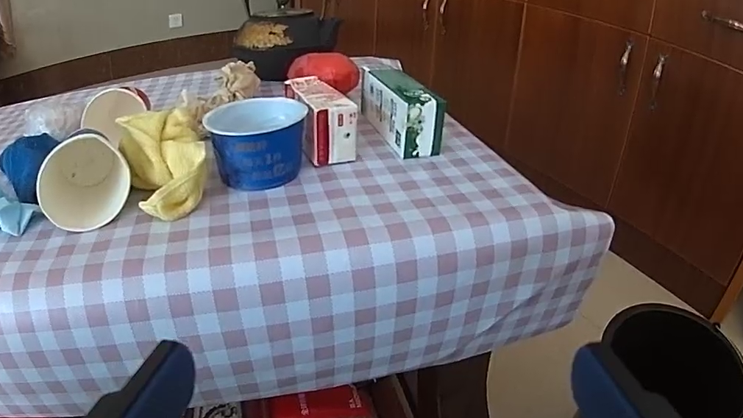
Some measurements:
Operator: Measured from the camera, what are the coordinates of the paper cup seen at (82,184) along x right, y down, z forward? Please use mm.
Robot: (-218, -24, 281)
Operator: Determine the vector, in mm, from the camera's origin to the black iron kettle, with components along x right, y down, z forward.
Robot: (-134, -231, 542)
